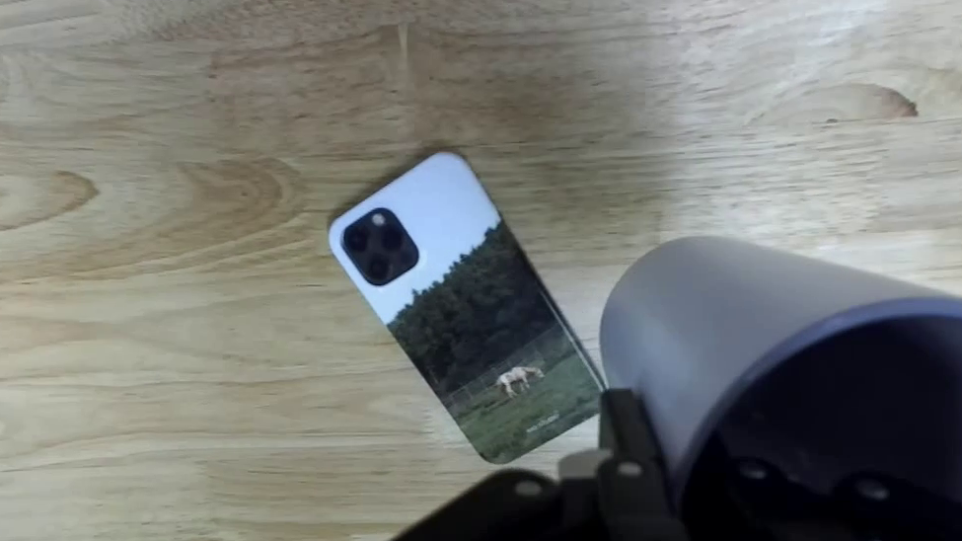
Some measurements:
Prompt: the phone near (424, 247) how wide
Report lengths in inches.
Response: 2.9 in

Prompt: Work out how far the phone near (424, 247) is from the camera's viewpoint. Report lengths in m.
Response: 0.333 m

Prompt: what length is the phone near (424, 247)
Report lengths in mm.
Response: 150 mm

